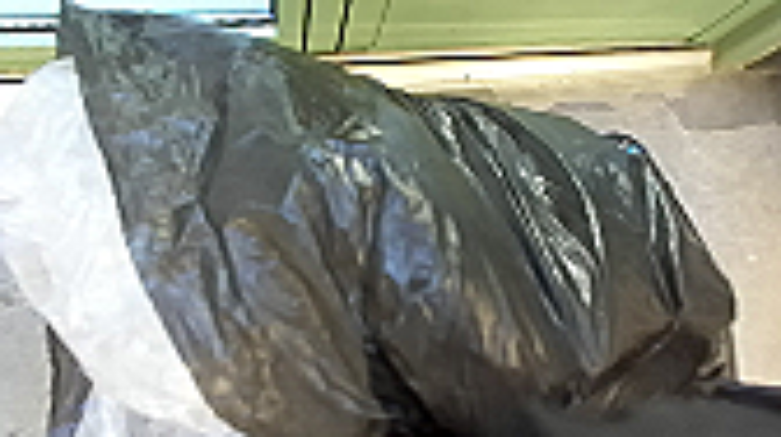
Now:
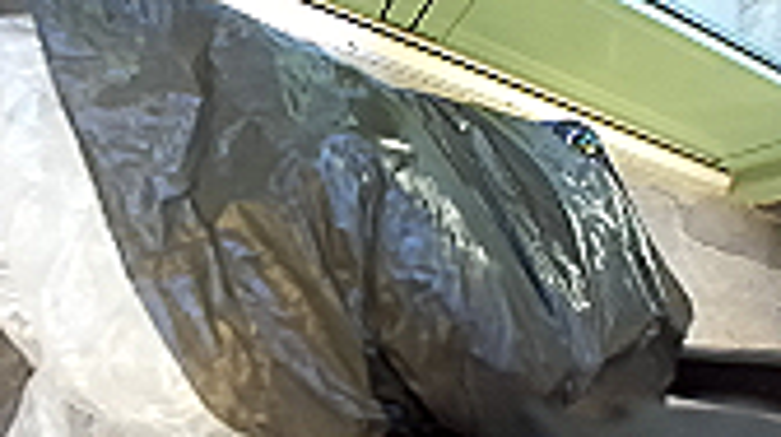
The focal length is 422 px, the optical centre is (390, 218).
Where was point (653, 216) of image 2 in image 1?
[647, 127]
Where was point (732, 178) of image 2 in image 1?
[712, 51]
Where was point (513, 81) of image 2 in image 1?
[459, 54]
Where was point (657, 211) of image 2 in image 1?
[651, 120]
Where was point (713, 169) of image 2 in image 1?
[692, 51]
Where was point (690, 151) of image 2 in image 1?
[662, 43]
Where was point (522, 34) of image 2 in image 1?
[447, 5]
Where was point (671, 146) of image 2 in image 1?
[639, 47]
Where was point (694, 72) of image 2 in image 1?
out of view
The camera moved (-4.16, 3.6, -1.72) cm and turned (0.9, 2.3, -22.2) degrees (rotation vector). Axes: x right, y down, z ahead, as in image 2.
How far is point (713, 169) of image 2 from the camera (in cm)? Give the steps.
Match in image 1: (692, 51)
Lens distortion: small
Corrected for the turn = (692, 51) rotated by (-0.9, -2.3, 22.2) degrees = (704, 182)
Disparity in y = 182 − 169 = 13 px
Pixels from centre = 182 − 218 = -36 px
Depth = (focal length × move down − pixels from centre × move ahead) ÷ disparity = (422 × 3.6 − (-36) × (-1.72)) ÷ 13 = (1519.2 − 61.92) ÷ 13 = 1457.28 ÷ 13 = 112.1 cm
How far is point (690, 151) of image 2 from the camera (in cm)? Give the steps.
Match in image 1: (662, 43)
Lens distortion: small
Corrected for the turn = (662, 43) rotated by (-0.9, -2.3, 22.2) degrees = (681, 164)
Disparity in y = 164 − 151 = 13 px
Pixels from centre = 164 − 218 = -54 px
Depth = (focal length × move down − pixels from centre × move ahead) ÷ disparity = (422 × 3.6 − (-54) × (-1.72)) ÷ 13 = (1519.2 − 92.88) ÷ 13 = 1426.32 ÷ 13 = 109.7 cm
